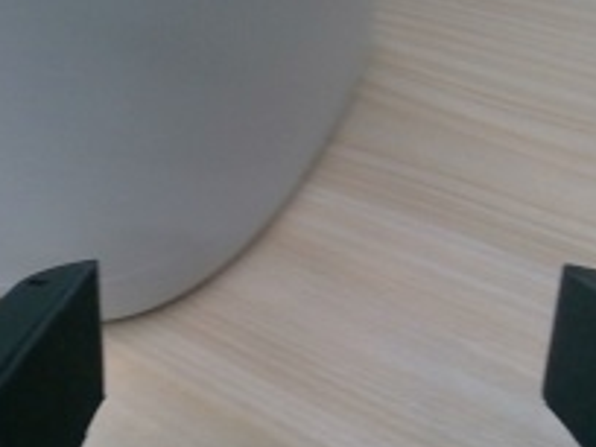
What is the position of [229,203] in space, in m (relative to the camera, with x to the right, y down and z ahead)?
(-0.016, -0.005, 0.149)

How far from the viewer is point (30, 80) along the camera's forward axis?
98 millimetres

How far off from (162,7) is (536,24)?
0.571 ft

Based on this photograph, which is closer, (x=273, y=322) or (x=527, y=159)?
(x=273, y=322)

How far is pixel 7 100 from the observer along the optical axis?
0.099 m

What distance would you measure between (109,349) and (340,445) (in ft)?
0.193

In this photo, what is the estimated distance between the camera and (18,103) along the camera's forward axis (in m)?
0.100

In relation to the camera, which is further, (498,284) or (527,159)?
(527,159)

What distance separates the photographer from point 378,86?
0.213 metres

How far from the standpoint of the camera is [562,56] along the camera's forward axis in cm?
22.4

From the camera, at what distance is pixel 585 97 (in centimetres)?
21.0

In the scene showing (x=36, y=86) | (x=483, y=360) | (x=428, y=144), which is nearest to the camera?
(x=36, y=86)

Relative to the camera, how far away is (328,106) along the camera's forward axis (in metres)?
0.185

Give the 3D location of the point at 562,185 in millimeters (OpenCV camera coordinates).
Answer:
(75, -11, 185)

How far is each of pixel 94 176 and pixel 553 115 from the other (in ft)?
0.490

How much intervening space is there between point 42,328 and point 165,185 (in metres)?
0.060

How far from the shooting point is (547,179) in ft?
0.613

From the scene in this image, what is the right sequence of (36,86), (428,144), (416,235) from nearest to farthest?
1. (36,86)
2. (416,235)
3. (428,144)

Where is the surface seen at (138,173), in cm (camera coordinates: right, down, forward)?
(-3.1, -0.9, 12.1)

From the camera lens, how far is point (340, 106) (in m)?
0.195

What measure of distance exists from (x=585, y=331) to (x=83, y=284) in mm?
67

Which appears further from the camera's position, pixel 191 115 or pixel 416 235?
pixel 416 235
